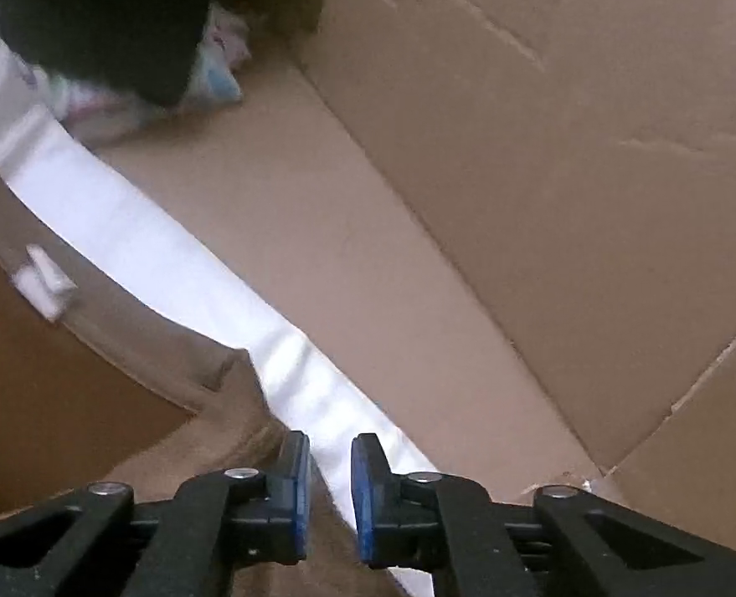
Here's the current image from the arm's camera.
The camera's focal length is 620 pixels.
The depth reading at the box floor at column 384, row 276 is 275 millimetres.
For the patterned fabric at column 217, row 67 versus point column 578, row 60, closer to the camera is point column 578, row 60.
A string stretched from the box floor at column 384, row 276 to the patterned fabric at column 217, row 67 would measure 171 millimetres.
